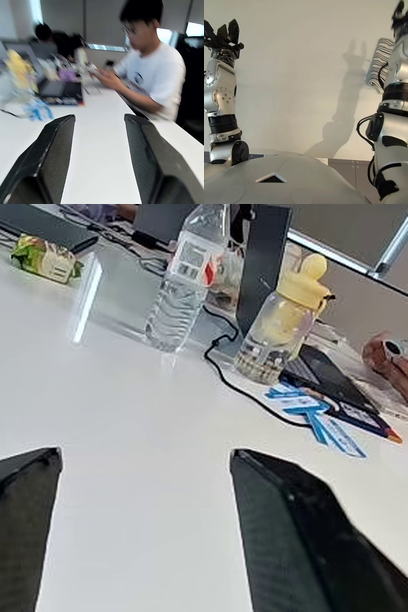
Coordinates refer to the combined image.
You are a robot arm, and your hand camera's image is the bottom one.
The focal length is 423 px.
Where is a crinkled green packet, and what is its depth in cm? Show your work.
Location: (45, 259)
Edge pixels: (40, 276), (52, 244)
Size in the image = sqrt((52 - 40)^2 + (276 - 244)^2) = 34 px
Actual size ≈ 5.4 cm
Depth = focal length * actual size / size in the image = 423 * 5.4 / 34 = 67.2 cm
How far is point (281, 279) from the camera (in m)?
0.659
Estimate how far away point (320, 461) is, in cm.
53.2
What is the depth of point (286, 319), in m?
0.651
